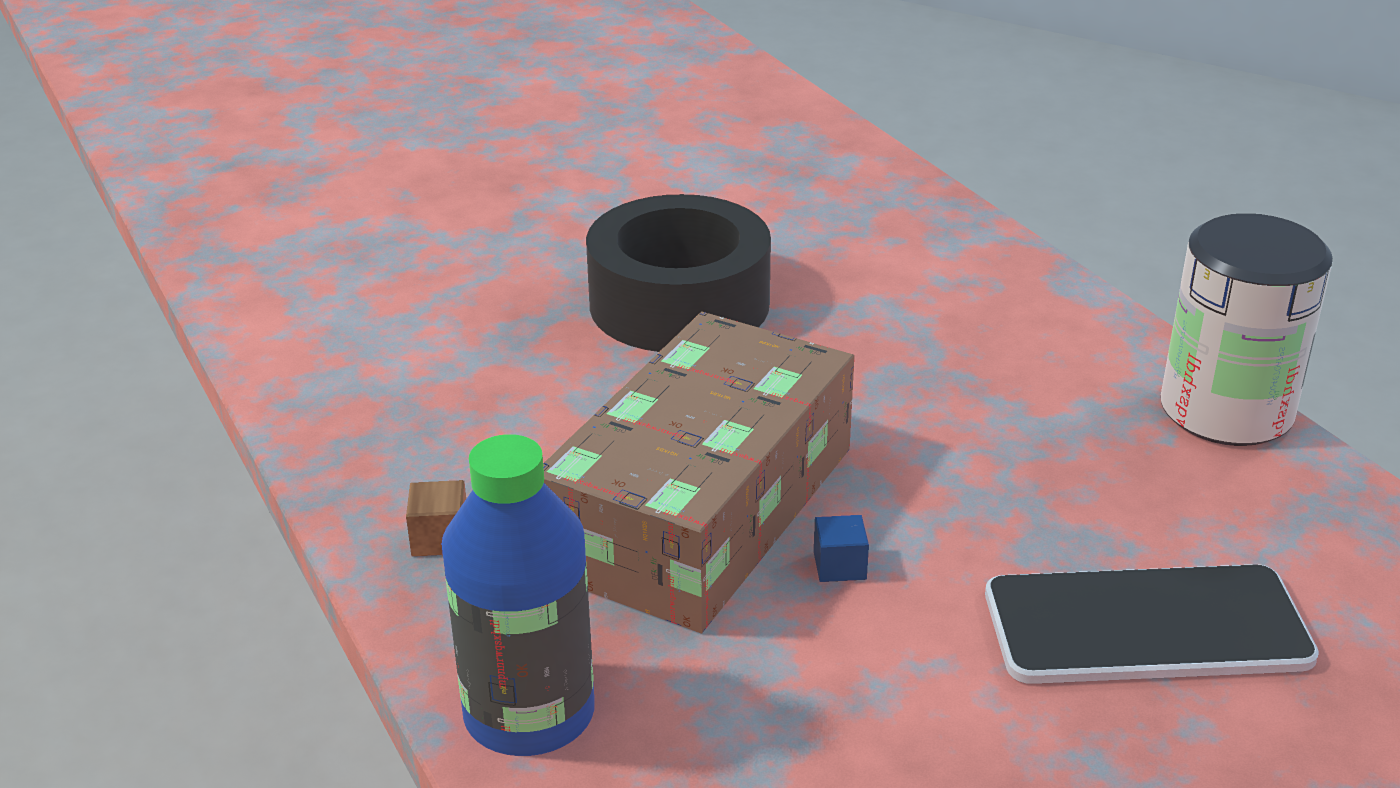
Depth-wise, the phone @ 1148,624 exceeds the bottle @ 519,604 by 0.105 metres.
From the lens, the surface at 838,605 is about 0.814 metres away.
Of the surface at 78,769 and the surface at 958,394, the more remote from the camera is the surface at 78,769.
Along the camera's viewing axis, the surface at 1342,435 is 2.129 metres out.
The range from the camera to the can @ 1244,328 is 0.874 metres.
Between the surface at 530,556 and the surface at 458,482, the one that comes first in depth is the surface at 530,556.
